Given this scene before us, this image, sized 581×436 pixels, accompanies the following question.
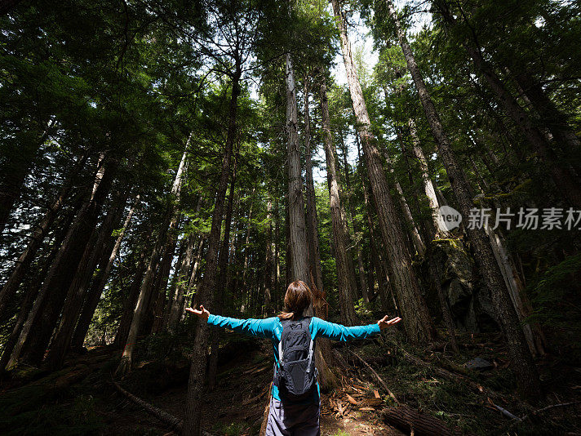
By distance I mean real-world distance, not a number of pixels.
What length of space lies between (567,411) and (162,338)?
472 inches

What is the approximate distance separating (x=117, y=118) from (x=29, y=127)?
3056 millimetres

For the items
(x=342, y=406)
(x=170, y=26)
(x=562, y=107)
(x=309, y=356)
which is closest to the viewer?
(x=309, y=356)

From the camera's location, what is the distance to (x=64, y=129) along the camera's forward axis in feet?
28.2

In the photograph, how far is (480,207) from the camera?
8044 millimetres

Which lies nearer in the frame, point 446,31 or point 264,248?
point 446,31

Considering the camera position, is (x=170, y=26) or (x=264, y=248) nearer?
(x=170, y=26)

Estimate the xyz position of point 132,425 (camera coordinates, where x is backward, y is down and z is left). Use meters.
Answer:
(-5.35, 5.07, 3.86)

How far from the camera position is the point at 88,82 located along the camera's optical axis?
657 cm

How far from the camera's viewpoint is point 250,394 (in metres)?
6.48

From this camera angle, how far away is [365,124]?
886 centimetres

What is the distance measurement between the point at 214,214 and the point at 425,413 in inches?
217

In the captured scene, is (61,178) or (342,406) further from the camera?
(61,178)

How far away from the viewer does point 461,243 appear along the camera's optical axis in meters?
11.1

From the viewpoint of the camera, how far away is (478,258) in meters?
5.39

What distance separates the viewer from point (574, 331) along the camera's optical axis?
4655 mm

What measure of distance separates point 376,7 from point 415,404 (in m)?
14.4

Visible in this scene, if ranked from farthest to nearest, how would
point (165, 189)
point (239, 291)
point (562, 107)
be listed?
point (239, 291)
point (165, 189)
point (562, 107)

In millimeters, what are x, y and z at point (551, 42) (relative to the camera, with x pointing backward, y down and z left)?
(-5643, -4614, -6829)

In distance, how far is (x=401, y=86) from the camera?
1465 cm

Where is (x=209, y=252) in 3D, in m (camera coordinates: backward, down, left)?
(-4.47, 0.71, 1.67)

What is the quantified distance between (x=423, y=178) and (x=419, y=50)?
7827mm

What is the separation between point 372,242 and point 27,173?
1723cm
